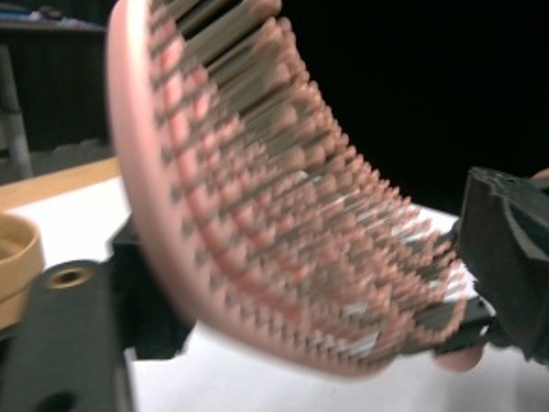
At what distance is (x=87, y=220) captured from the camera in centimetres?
40.2

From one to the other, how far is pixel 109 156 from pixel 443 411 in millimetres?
2386

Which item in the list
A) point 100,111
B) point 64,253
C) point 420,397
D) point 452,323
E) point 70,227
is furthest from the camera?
point 100,111

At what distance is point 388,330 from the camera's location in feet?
0.41

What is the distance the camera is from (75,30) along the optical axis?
3.816 ft

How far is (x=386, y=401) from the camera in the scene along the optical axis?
23.4 cm

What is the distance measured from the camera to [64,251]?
350 millimetres

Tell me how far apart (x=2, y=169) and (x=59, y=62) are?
58.4 centimetres

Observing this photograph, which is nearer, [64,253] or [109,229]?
[64,253]

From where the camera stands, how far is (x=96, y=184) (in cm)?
47.5

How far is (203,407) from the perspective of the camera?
225 millimetres

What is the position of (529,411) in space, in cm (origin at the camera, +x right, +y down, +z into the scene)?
(15.6, 12.6, 23.2)

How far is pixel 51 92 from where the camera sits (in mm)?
2142

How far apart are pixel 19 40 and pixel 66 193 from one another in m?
0.84

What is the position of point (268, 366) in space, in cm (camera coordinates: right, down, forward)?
(-0.3, 10.0, 25.4)

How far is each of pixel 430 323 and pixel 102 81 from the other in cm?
250.7

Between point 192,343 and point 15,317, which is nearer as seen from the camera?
point 15,317

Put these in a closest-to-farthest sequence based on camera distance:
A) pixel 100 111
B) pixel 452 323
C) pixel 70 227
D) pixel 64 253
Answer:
1. pixel 452 323
2. pixel 64 253
3. pixel 70 227
4. pixel 100 111

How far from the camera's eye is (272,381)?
24.3 cm

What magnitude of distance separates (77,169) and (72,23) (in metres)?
0.96

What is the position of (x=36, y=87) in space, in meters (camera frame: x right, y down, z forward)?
(-1.136, -0.572, 2.067)

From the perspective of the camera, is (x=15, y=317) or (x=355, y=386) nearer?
(x=15, y=317)

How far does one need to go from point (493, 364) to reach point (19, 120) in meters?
1.86
